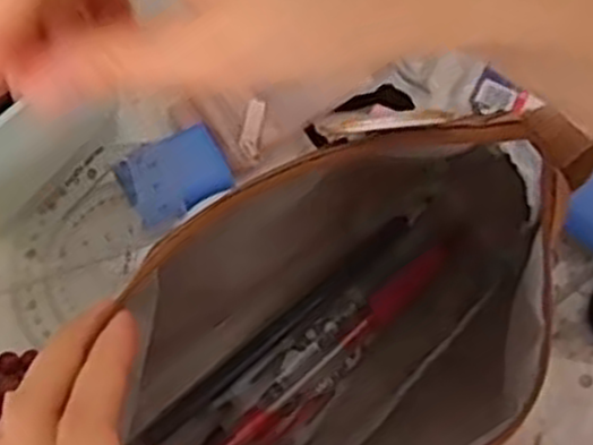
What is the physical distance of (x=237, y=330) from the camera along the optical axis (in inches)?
13.73

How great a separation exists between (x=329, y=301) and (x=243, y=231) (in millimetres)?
51

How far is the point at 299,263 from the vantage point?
1.177 ft

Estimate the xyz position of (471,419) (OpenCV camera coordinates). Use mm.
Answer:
(62, 71, 322)

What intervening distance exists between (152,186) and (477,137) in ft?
0.446

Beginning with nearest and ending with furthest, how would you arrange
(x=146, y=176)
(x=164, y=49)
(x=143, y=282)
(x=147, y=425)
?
(x=164, y=49)
(x=143, y=282)
(x=147, y=425)
(x=146, y=176)

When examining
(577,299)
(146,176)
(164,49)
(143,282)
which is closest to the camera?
(164,49)

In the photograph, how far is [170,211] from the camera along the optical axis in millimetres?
358

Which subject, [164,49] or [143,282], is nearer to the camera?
[164,49]

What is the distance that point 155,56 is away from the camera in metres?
0.212

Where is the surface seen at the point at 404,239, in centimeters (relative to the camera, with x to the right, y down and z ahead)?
(4.3, 0.7, 37.1)

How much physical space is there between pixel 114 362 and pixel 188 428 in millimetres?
104

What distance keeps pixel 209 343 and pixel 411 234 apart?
94 mm

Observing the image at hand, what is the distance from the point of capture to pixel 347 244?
1.199 feet

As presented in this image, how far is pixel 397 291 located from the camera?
1.139 feet

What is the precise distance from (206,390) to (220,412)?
0.035 feet

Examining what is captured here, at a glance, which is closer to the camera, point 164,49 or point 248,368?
point 164,49

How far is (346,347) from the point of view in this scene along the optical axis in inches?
13.70

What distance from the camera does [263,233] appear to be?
0.334 m

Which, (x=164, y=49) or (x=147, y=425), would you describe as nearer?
(x=164, y=49)

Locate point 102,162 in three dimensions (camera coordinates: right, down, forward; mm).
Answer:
(-82, -25, 371)

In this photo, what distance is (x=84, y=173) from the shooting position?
369 millimetres

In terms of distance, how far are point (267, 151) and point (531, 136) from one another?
13.1 centimetres
